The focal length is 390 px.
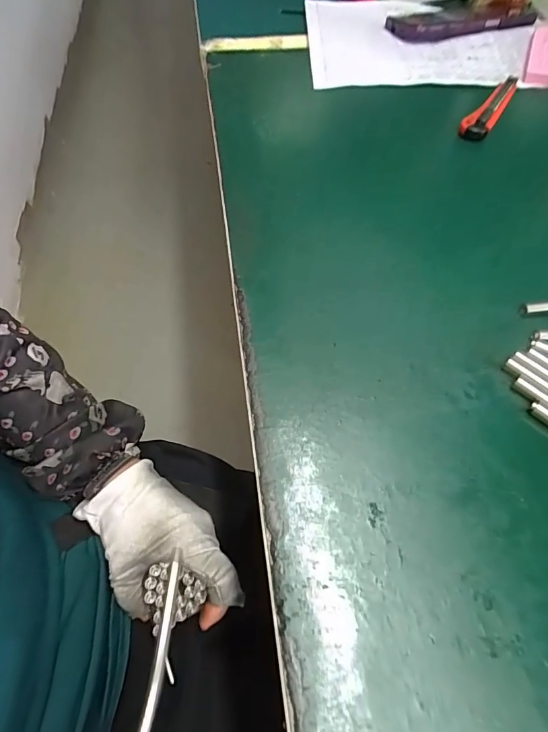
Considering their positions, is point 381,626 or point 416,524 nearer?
point 381,626

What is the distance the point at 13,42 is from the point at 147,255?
0.849 m

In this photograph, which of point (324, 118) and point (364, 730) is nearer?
point (364, 730)

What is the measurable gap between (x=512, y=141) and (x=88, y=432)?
582 mm

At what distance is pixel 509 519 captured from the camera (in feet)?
0.616

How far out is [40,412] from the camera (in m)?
0.276

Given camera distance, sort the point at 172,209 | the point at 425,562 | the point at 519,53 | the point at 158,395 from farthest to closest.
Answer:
the point at 172,209 > the point at 158,395 > the point at 519,53 > the point at 425,562

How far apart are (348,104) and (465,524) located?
461 millimetres

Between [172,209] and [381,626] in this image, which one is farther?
[172,209]

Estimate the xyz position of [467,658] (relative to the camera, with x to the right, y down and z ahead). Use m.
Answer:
(0.078, 0.118, 0.160)

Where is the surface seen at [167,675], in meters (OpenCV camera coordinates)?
(-0.078, 0.227, 0.289)

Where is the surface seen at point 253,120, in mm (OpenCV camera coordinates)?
(-27, -319, 513)

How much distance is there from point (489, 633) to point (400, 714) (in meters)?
0.049

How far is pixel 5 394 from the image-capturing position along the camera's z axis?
0.263 meters

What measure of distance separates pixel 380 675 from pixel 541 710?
0.202 ft

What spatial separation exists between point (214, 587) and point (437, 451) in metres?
0.174

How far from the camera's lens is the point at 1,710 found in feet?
0.637

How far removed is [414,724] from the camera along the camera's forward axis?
0.488ft

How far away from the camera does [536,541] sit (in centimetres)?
18.3

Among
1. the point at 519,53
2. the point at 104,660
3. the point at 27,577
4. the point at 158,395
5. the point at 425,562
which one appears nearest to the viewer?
the point at 425,562

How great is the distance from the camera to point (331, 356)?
798 mm

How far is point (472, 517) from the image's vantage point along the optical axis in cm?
18.9

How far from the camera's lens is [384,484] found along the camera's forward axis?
0.646 feet
